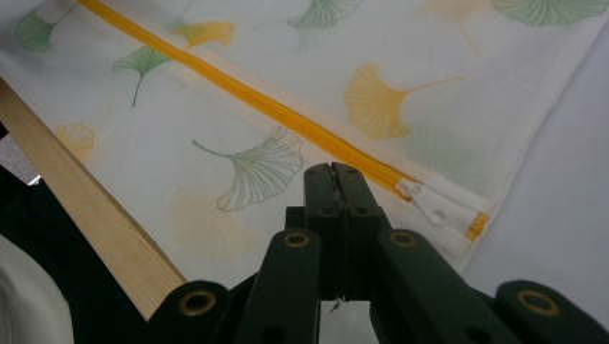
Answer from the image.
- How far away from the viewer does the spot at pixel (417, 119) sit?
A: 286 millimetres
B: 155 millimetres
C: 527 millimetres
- B: 155 millimetres
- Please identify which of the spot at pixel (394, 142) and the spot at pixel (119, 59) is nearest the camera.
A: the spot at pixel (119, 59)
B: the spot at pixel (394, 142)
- B: the spot at pixel (394, 142)
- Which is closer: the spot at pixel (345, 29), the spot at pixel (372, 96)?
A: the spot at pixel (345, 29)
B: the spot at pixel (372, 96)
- B: the spot at pixel (372, 96)
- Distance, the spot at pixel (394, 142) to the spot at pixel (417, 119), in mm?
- 18 millimetres
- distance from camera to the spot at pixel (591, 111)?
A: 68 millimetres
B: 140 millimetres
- B: 140 millimetres
